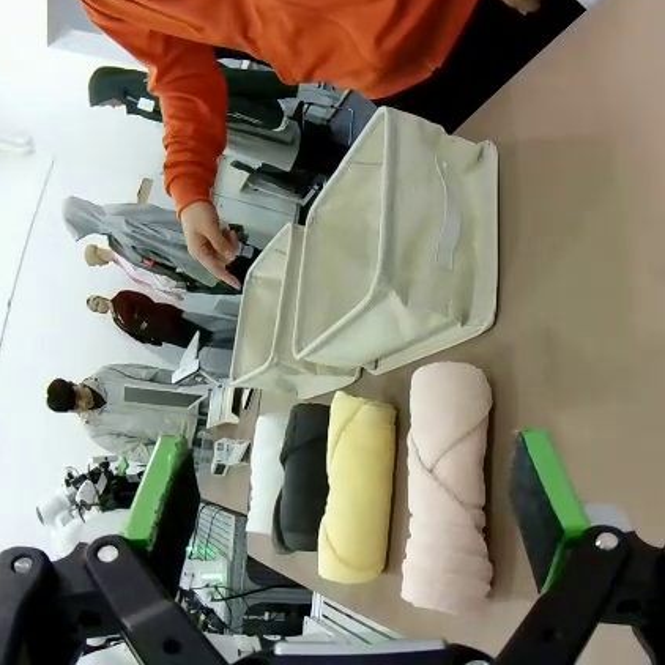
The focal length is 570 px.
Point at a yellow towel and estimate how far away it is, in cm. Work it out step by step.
Pixel: (361, 424)
Edges: (330, 486), (391, 492)
Apparent size = √((391 − 330)² + (492 − 486)²) = 61 px
Real size ≈ 7.1 cm
Depth = focal length × real size / apparent size = 570 × 7.1 / 61 = 66.3 cm
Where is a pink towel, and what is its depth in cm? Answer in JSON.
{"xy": [446, 566], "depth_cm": 43.3}
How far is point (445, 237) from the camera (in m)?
0.533
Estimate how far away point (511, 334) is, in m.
0.509
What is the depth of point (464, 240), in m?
0.552
